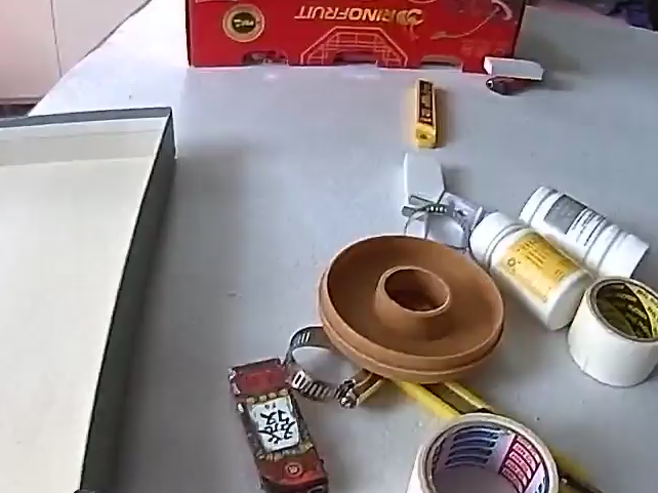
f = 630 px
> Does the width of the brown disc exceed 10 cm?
nope
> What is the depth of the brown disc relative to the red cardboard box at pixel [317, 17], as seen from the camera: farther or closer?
closer
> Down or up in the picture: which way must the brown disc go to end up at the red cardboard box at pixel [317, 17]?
up
